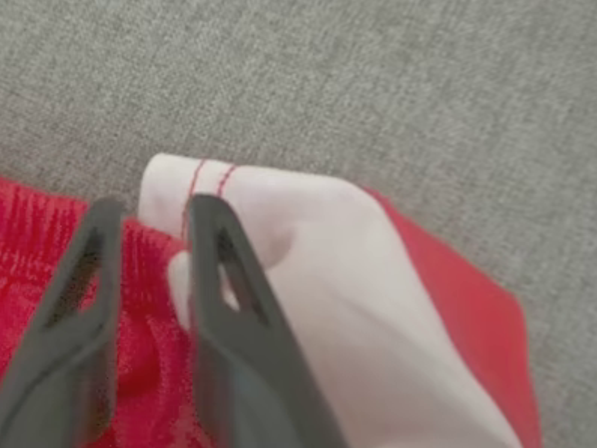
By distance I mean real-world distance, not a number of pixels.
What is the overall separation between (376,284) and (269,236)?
0.069ft

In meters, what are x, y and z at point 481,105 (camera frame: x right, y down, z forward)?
(0.036, -0.024, 0.154)

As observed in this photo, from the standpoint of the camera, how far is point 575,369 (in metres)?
0.153

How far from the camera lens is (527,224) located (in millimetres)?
153

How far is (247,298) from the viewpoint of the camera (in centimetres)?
9.6

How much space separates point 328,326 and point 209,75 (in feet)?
0.209

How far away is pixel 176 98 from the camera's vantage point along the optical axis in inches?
6.19

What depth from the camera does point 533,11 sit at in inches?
6.08

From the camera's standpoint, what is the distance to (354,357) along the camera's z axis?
0.402 feet

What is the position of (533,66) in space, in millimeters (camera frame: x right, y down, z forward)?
(45, -31, 154)

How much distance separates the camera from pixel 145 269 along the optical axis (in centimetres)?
13.6

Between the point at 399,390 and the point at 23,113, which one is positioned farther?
the point at 23,113

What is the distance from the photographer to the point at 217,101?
0.157m

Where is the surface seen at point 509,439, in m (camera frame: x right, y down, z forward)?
(0.031, 0.032, 0.118)

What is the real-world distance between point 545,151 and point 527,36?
0.076ft

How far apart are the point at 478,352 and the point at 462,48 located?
63mm

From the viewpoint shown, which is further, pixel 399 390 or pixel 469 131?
pixel 469 131

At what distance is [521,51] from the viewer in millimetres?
154

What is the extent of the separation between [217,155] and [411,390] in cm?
6.4

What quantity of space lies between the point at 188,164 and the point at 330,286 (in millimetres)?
39
